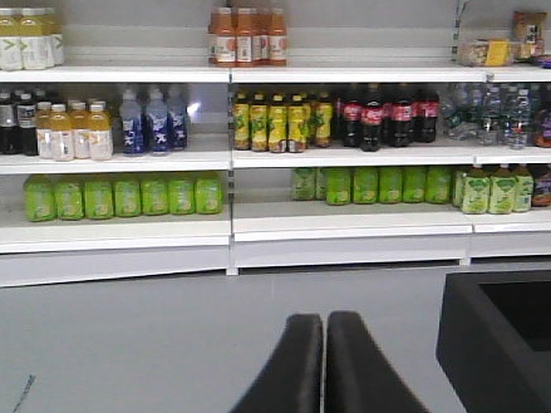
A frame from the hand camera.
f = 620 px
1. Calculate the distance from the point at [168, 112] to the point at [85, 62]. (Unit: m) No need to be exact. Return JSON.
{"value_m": 0.4}
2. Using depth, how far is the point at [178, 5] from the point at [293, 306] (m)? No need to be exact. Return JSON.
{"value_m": 1.2}
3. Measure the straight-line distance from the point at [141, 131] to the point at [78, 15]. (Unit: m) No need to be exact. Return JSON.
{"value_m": 0.5}
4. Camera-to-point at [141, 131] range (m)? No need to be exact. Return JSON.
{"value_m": 2.2}
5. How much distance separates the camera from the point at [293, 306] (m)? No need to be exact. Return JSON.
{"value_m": 2.0}
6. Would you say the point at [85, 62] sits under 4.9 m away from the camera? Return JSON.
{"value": true}
